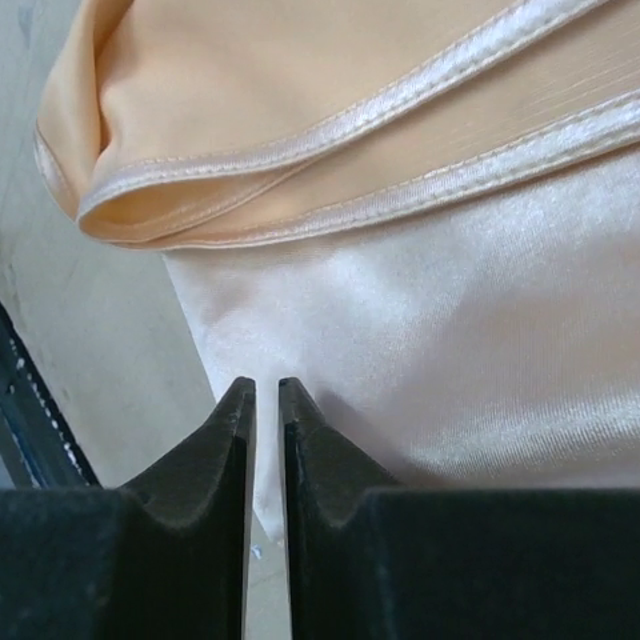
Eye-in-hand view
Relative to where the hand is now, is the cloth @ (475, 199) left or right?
I'm going with right.

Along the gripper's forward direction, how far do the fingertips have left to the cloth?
1.2 cm forward.

